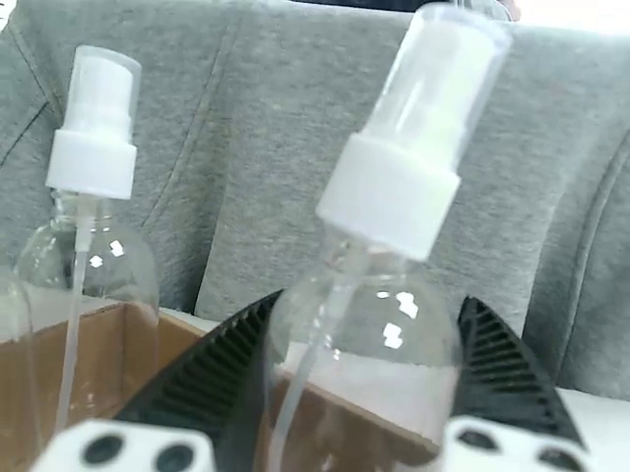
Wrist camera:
**Question:** Find the distance between the surface at (x=240, y=288) and the camera. Answer in a sentence.
**Answer:** That's 10.4 inches.

**Question:** Find the distance between the surface at (x=293, y=86) and the camera. Answer in a sentence.
**Answer:** That's 8.6 inches.

**Question:** Find the distance between the surface at (x=167, y=257) and the camera. Answer in a sentence.
**Answer:** That's 11.1 inches.

**Question:** Find the distance between the surface at (x=599, y=81) and the camera. Answer in a sentence.
**Answer:** That's 7.6 inches.

**Question:** Find the distance between the surface at (x=516, y=273) and the camera. Answer in a sentence.
**Answer:** That's 9.2 inches.

**Question:** Find the distance between the surface at (x=157, y=240) and the camera. Answer in a sentence.
**Answer:** That's 10.9 inches.

